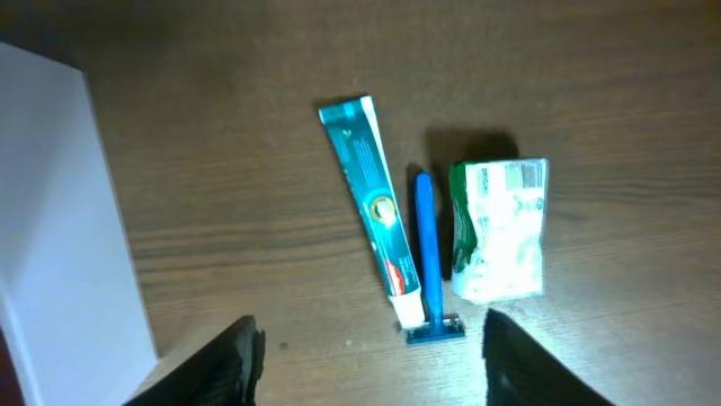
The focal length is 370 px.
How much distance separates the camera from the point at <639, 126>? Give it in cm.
24.8
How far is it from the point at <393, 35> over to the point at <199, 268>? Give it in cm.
19.5
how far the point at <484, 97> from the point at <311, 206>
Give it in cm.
13.4
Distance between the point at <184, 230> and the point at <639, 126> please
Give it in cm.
31.3
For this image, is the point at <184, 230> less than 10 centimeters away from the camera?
no
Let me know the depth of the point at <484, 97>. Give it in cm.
23.9
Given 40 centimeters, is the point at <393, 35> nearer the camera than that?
yes
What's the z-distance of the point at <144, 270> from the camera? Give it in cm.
23.5
